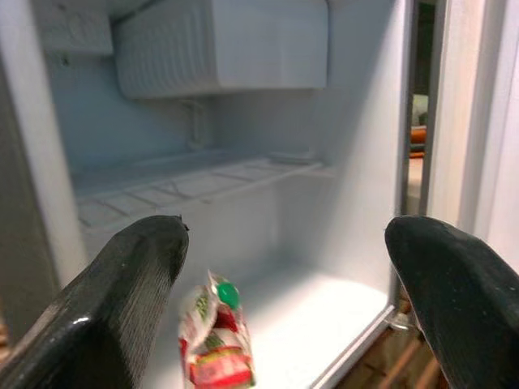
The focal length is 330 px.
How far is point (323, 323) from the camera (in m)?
0.414
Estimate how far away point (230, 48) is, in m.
0.317
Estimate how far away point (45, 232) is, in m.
0.142
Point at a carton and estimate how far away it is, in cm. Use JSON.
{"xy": [216, 340], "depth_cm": 30.9}
